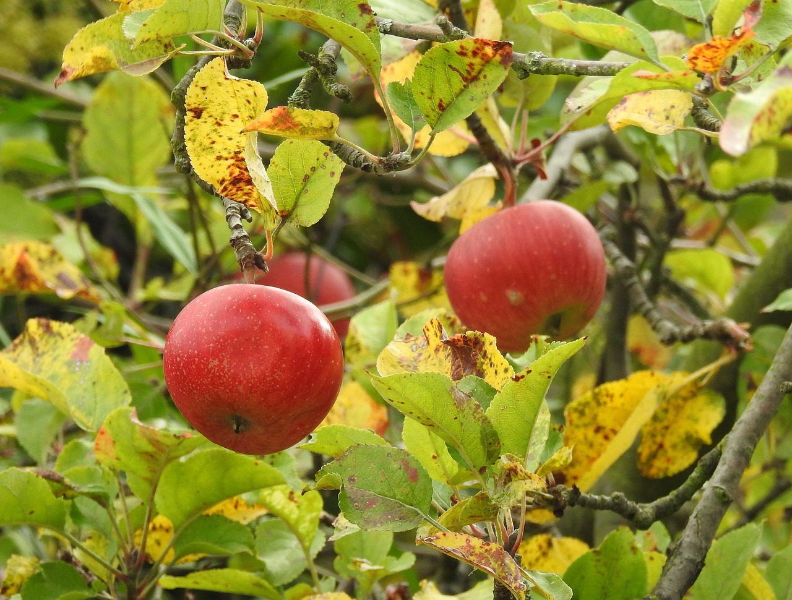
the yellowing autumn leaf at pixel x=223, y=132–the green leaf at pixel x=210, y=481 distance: 16.2 centimeters
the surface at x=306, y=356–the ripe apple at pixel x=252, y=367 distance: 2.2 centimeters
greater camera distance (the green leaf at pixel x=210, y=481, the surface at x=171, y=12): the green leaf at pixel x=210, y=481
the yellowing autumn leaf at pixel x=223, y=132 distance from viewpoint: 49.1 centimeters
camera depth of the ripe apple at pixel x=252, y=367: 49.6 centimeters
